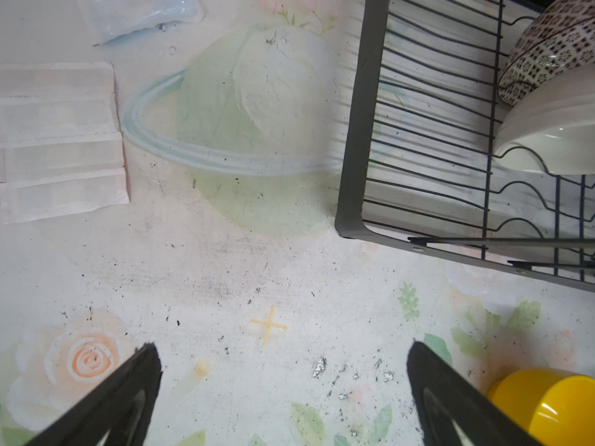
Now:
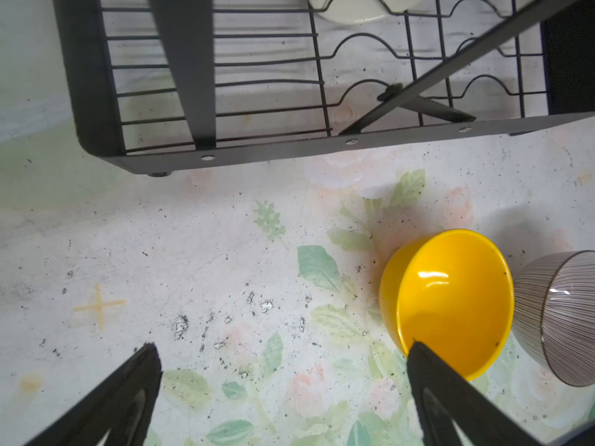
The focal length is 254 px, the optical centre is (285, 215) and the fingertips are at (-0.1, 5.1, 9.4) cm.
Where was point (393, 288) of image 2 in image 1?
[523, 410]
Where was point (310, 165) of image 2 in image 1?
[451, 267]
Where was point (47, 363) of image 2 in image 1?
[218, 357]
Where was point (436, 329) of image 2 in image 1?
out of view
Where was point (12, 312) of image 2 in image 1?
[210, 305]
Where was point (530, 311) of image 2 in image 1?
out of view
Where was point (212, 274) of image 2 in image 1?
[355, 331]
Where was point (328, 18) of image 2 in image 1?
[498, 162]
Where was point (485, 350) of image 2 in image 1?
out of view
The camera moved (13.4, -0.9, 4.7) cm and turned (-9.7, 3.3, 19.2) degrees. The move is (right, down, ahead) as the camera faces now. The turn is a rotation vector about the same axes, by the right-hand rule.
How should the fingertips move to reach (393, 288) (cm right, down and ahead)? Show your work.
In image 1: (523, 410)
Lens distortion: small
Corrected for the turn = (523, 410) rotated by (9.7, -3.3, -19.2) degrees = (517, 270)
Parallax in x = 517 - 393 = 124 px
Pixels from centre = 517 - 285 = 232 px
Depth = (focal length * move right - pixels from centre * move ahead) / parallax = (254 * 13.4 - 232 * 4.7) / 124 = (3403.6 - 1090.4) / 124 = 2313.2 / 124 = 18.7 cm
Right of the camera ≈ 8.0 cm
Down from the camera ≈ 5.0 cm
Offset = (right, down, depth) - fingertips = (8.0, 5.0, 18.7) - (-0.1, 5.1, 9.4) = (8.1, -0.1, 9.3) cm
Would the fingertips close on that exact spot? no
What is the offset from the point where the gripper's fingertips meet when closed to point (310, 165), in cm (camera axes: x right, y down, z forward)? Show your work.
In image 1: (451, 267)
Lens distortion: small
Corrected for the turn = (451, 267) rotated by (9.7, -3.3, -19.2) degrees = (431, 170)
Parallax in x = 431 - 310 = 121 px
Pixels from centre = 431 - 285 = 146 px
Depth = (focal length * move right - pixels from centre * move ahead) / parallax = (254 * 13.4 - 146 * 4.7) / 121 = (3403.6 - 686.2) / 121 = 2717.4 / 121 = 22.5 cm
Right of the camera ≈ 2.3 cm
Down from the camera ≈ -4.1 cm
Offset = (right, down, depth) - fingertips = (2.3, -4.1, 22.5) - (-0.1, 5.1, 9.4) = (2.4, -9.2, 13.1) cm
Would the fingertips close on that exact spot? no
